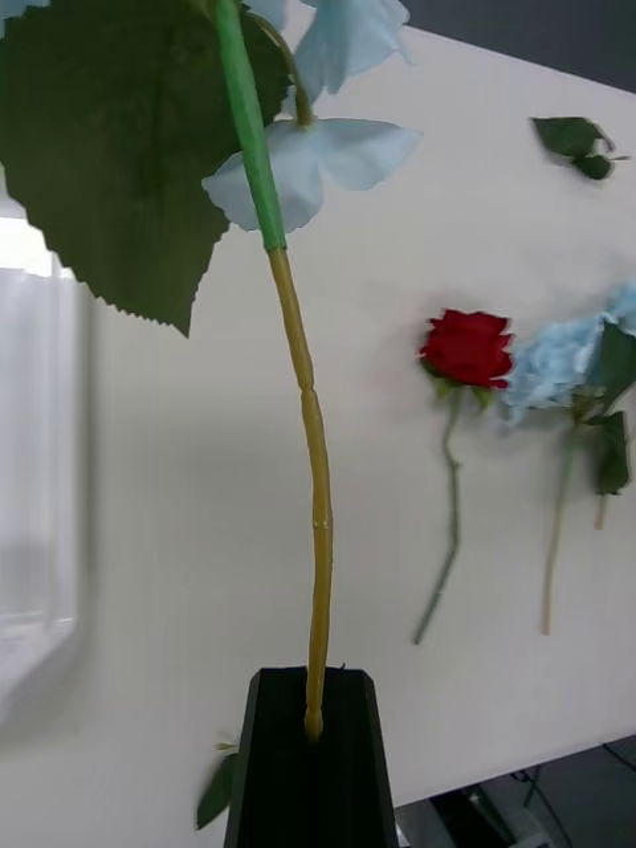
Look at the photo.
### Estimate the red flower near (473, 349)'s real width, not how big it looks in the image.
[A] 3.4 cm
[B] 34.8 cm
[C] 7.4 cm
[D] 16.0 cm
C

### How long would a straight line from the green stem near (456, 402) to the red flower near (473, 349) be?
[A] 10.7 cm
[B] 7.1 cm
B

